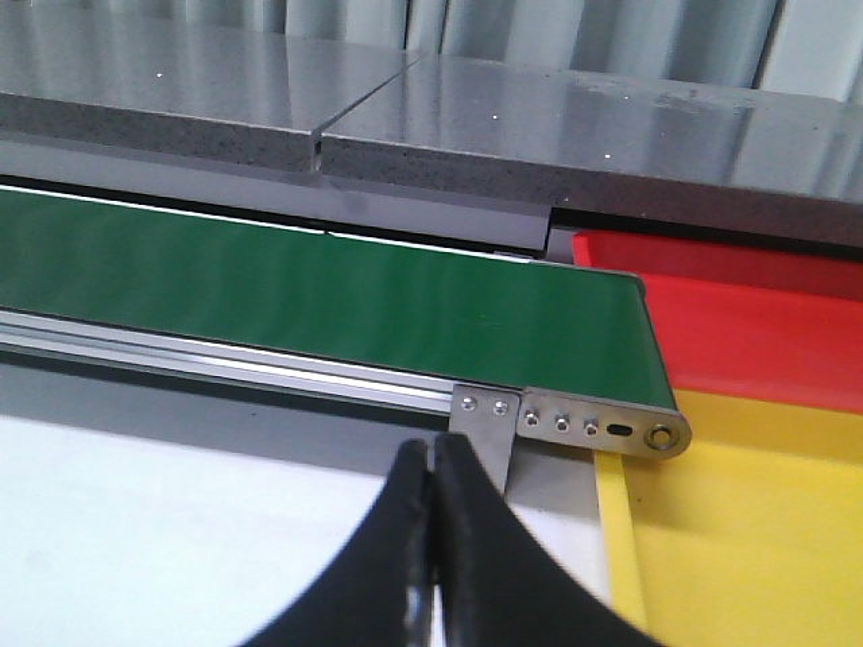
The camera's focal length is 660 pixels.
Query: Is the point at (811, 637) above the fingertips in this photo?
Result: No
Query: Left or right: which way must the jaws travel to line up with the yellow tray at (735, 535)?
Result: Right
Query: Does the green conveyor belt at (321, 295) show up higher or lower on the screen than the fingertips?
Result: Higher
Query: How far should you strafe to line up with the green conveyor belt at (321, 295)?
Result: 6.7 centimetres left
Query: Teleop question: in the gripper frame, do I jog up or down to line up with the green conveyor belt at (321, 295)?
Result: Down
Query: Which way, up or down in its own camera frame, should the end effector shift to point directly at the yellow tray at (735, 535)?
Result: Down
